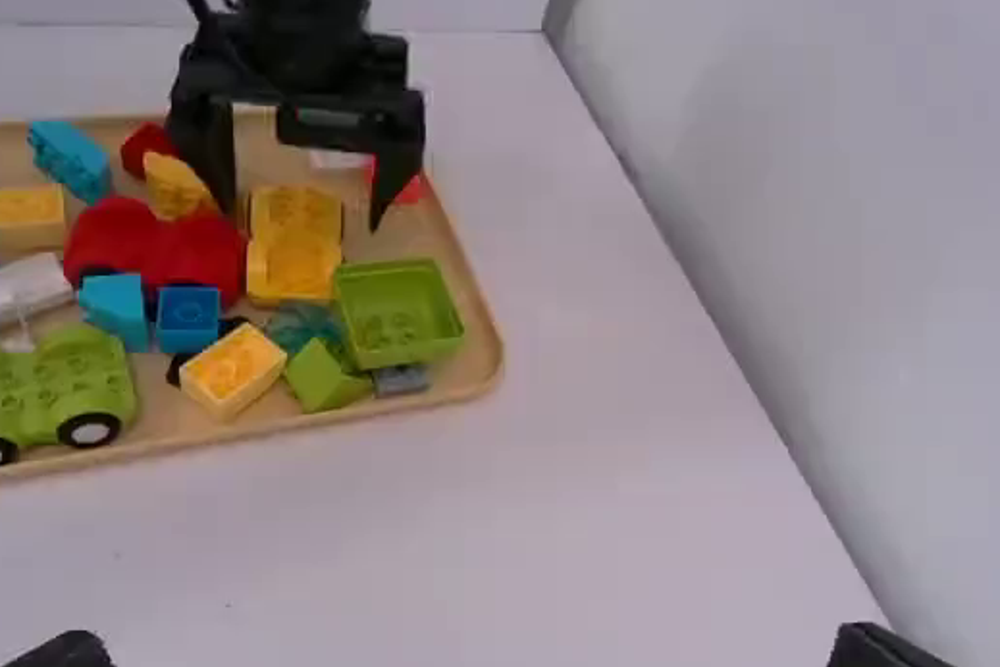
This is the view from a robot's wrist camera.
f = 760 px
Width-wise, the small blue brick at [189, 320] comes in at four centimetres.
The distance separating the tan tray at [482, 351] and the open green box at [397, 313] is roughly six centimetres.
